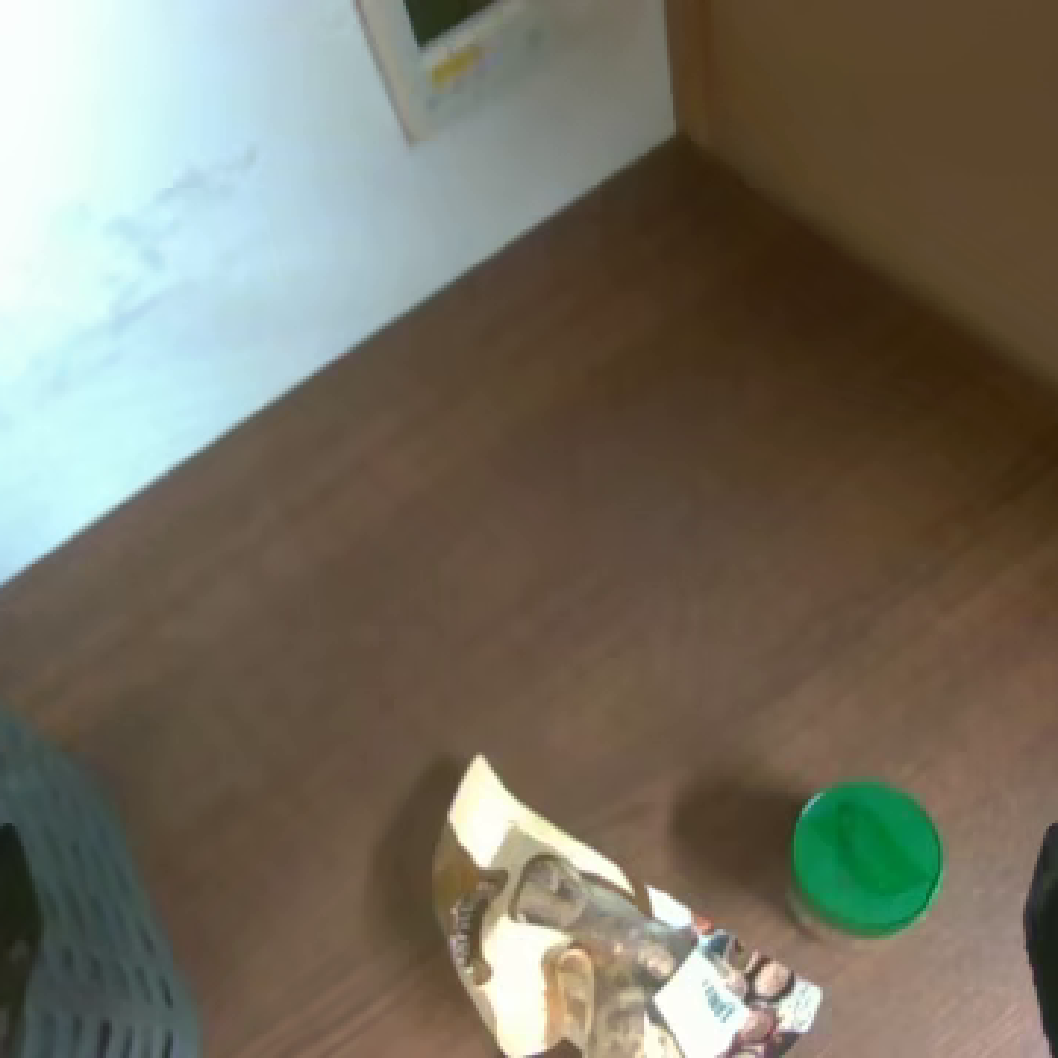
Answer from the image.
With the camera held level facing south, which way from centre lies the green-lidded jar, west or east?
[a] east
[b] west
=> b
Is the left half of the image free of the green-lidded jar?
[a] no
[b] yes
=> b
